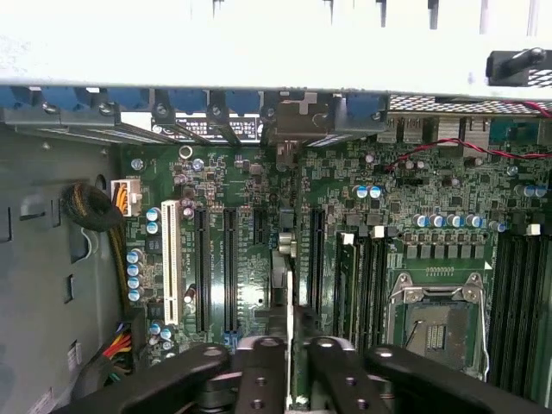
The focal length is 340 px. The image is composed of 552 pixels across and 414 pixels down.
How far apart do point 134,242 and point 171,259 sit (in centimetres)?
3.2

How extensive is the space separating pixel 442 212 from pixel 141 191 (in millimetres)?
217

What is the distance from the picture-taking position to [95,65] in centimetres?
8.4

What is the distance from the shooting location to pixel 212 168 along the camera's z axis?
0.779 ft

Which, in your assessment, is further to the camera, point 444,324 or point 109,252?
point 444,324

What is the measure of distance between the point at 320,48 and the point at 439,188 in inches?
7.69

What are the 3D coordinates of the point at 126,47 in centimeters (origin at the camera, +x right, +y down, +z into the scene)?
(-3.7, -4.1, 8.4)

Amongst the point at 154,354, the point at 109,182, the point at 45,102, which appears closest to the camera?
the point at 45,102

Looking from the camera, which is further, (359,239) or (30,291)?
(359,239)

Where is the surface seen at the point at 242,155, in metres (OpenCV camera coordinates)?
(-0.023, -0.039, 0.238)

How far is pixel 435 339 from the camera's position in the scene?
0.26m

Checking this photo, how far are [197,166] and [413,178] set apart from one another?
15.3 cm

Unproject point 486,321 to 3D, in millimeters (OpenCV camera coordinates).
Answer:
(165, 86, 263)

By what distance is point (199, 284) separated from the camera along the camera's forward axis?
244 mm

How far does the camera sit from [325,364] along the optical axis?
0.10 meters

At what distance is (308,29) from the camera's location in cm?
8.6

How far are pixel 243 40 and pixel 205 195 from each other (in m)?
0.16

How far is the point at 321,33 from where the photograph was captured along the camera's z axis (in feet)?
0.28

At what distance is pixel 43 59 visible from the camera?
0.274 feet

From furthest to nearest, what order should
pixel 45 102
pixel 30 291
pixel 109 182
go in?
pixel 109 182 > pixel 30 291 > pixel 45 102

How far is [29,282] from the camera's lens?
152mm

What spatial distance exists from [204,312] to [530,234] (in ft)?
0.79

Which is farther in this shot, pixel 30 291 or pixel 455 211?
pixel 455 211
